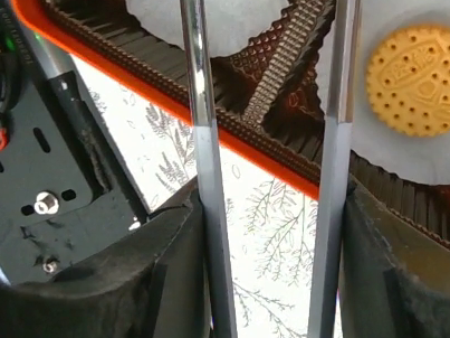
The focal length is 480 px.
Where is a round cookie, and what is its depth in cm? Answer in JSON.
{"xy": [423, 66], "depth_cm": 19.8}
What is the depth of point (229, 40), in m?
0.216
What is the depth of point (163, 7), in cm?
21.6
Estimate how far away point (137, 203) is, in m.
0.285
